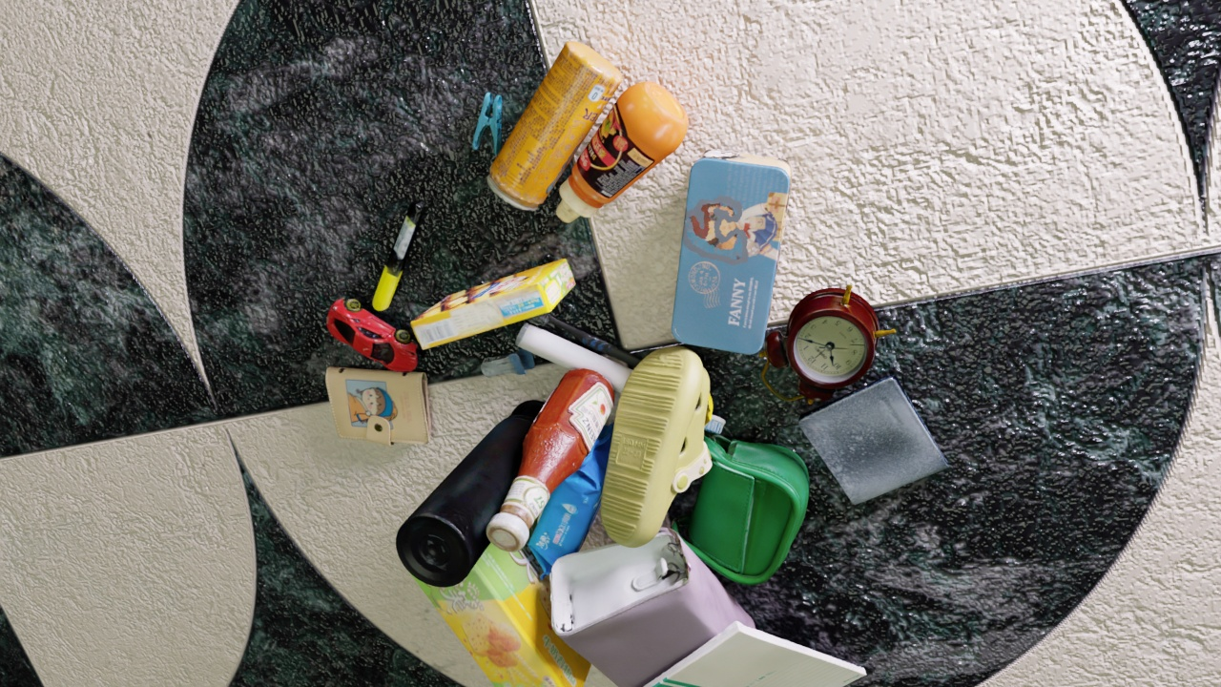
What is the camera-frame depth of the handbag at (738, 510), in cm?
86.0
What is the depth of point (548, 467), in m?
0.755
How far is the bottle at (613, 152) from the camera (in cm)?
77.6
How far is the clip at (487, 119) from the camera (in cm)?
81.3
